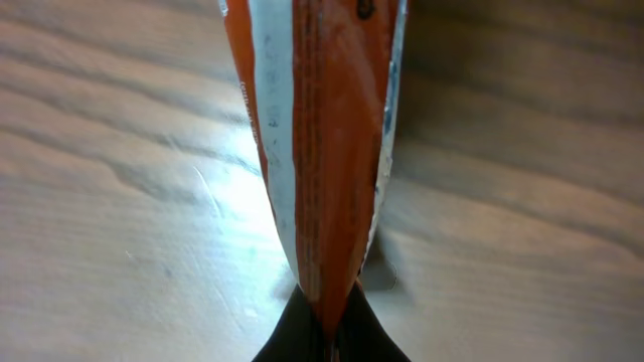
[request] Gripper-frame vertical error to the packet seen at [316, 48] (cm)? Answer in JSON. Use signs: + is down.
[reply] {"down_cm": -6.8}
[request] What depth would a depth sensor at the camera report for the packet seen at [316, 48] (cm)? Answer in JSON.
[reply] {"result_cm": 5.5}
